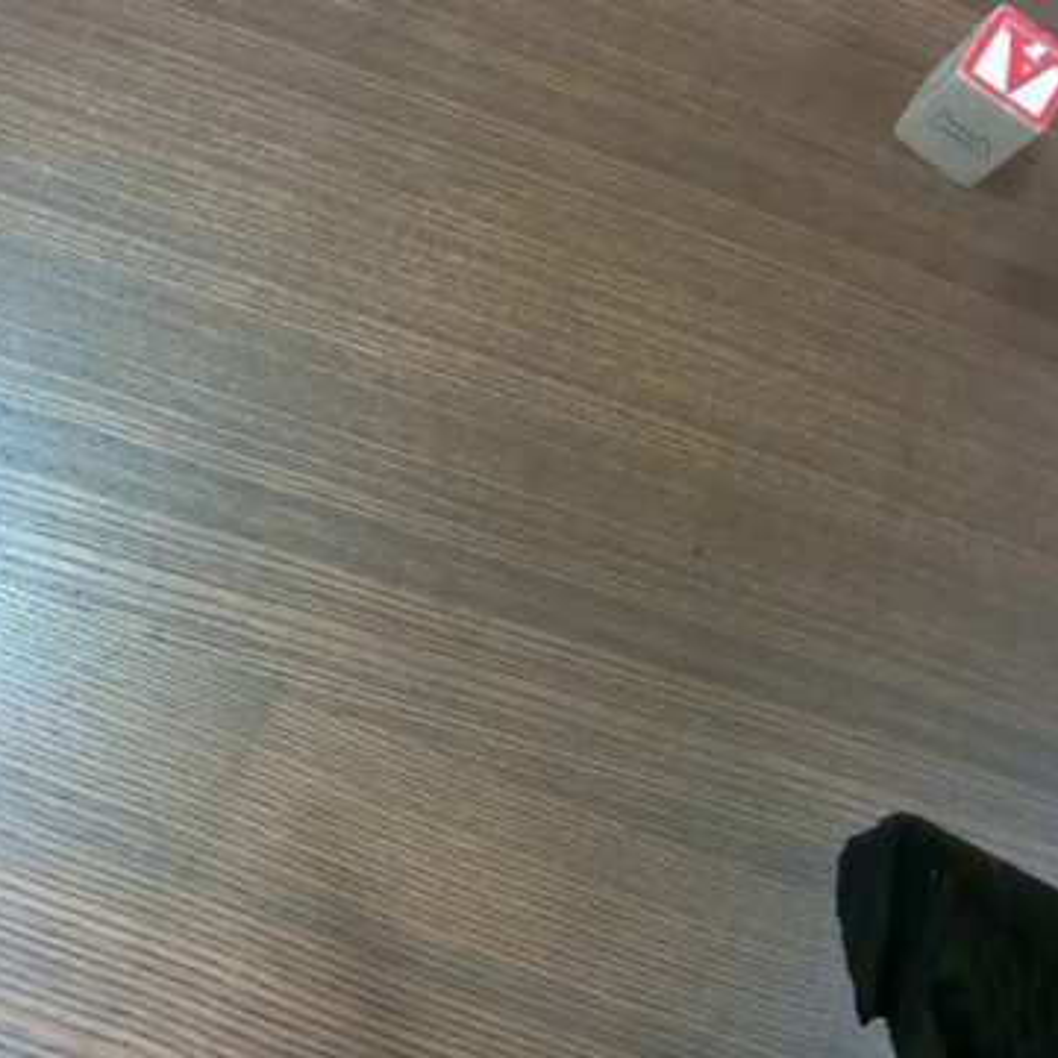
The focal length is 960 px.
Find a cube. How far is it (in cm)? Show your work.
Pixel: (983, 107)
Edge pixels: (942, 62), (1039, 134)
Apparent size = √((1039 − 942)² + (134 − 62)²) = 121 px
Actual size ≈ 3.3 cm
Distance from the camera = focal length × actual size ÷ apparent size = 960 × 3.3 ÷ 121 = 26.2 cm
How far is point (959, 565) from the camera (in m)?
0.266
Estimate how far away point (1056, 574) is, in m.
0.269
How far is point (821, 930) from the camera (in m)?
0.241
